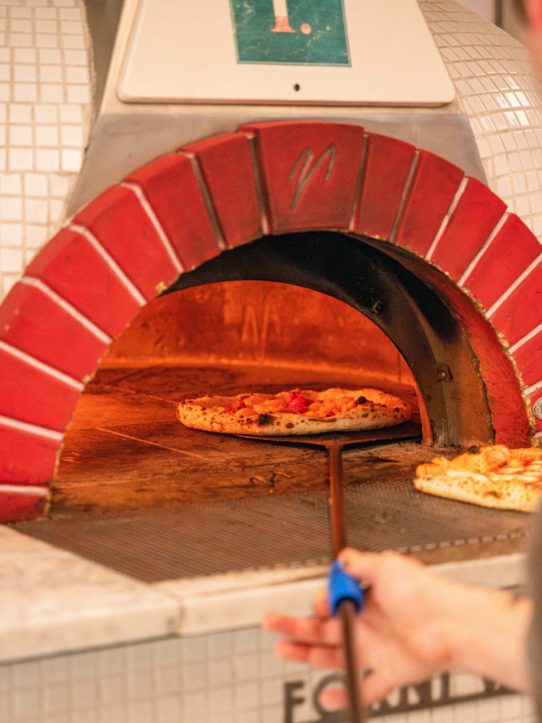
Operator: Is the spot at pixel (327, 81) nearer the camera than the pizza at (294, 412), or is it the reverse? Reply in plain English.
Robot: Pretty sure it's the spot at pixel (327, 81).
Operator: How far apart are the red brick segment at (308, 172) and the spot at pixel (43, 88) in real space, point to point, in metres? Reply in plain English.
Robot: I get 0.3 metres.
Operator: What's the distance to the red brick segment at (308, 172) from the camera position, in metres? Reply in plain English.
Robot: Maybe 1.2 metres.
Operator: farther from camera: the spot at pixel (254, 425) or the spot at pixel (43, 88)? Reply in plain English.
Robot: The spot at pixel (254, 425), by depth.
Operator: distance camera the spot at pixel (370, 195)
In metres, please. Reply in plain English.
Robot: That's 1.2 metres.
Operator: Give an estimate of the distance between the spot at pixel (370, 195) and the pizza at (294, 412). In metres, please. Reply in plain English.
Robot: 0.4 metres
